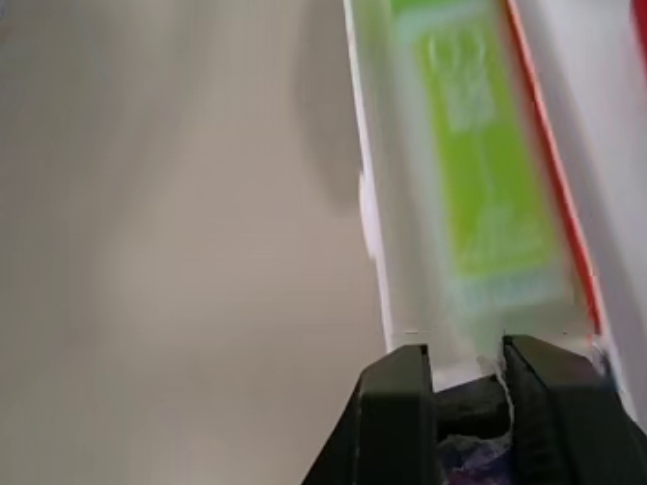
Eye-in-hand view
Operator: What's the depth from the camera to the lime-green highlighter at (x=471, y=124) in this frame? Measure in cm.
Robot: ~15.2 centimeters.
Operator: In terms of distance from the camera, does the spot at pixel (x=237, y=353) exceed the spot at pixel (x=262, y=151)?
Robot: No.
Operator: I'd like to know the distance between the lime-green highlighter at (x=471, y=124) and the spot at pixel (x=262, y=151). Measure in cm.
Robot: ~5.9 centimeters.
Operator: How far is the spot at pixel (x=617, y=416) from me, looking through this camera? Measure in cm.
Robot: ~7.0 centimeters.
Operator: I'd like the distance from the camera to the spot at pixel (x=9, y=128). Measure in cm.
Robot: ~22.7 centimeters.
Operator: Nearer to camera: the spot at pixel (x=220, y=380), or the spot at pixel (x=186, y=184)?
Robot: The spot at pixel (x=220, y=380).
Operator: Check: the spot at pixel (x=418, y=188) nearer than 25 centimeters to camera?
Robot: Yes.
